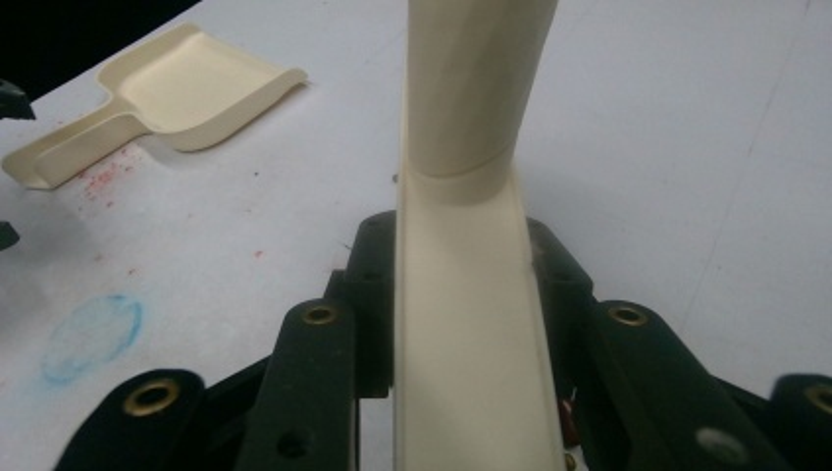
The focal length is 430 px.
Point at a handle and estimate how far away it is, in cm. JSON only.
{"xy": [48, 161], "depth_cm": 27.5}
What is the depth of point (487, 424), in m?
0.066
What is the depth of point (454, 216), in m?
0.095
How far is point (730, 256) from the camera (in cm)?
16.7
